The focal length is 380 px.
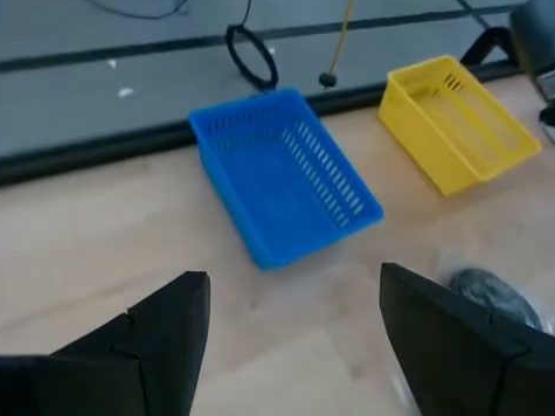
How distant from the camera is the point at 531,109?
55.1cm

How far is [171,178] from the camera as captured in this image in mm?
351

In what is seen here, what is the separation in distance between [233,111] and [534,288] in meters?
0.349

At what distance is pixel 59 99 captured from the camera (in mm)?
1354

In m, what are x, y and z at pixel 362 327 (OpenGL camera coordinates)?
(0.072, -0.102, -0.325)

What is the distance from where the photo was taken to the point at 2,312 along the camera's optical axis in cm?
26.0

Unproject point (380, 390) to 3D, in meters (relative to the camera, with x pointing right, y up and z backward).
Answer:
(0.081, -0.145, -0.303)

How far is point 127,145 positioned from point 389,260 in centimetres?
26.7

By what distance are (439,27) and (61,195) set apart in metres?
2.512

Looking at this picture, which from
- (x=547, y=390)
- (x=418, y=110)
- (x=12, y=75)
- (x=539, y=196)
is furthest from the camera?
(x=12, y=75)

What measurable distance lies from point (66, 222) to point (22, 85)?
1374mm

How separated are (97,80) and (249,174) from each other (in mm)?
1351

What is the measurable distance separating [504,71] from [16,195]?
633 millimetres

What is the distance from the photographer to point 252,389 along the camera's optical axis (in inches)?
10.98

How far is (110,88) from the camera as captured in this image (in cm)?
143.7

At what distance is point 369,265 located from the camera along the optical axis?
35.8 centimetres

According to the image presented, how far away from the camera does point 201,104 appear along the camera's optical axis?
150.9 centimetres

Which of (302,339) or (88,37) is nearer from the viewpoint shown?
(302,339)

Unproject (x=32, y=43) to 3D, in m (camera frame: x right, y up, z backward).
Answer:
(-0.981, 0.656, -1.452)

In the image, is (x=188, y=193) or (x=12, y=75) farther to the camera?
(x=12, y=75)

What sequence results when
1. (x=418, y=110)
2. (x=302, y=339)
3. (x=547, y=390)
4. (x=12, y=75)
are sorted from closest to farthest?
(x=547, y=390) → (x=302, y=339) → (x=418, y=110) → (x=12, y=75)

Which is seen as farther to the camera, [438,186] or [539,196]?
[539,196]

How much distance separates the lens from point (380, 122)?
0.459 metres
